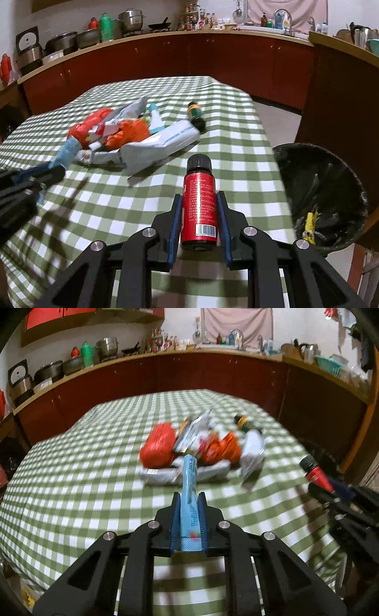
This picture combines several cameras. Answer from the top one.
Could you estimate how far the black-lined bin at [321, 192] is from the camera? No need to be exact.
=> Somewhere near 0.28 m.
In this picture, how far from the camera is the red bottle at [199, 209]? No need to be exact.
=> Close to 0.10 m.
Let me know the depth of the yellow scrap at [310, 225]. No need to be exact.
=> Its depth is about 0.25 m.
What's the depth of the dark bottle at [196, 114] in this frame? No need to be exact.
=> Roughly 0.24 m.
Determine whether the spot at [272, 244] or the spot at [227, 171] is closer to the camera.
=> The spot at [272, 244] is closer to the camera.
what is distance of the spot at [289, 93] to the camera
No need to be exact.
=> Somewhere near 1.43 m.
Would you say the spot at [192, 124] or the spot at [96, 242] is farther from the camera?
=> The spot at [192, 124] is further away.
